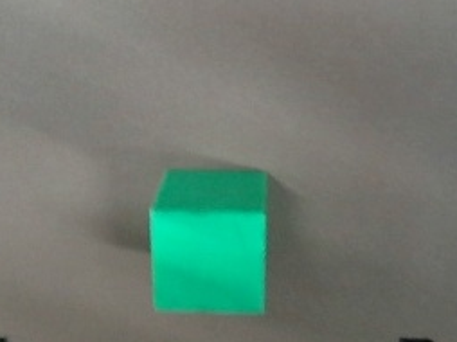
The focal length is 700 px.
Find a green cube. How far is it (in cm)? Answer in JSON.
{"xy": [209, 213], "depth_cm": 20.3}
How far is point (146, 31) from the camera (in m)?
0.23
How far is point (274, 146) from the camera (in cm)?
23.9
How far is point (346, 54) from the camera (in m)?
0.23
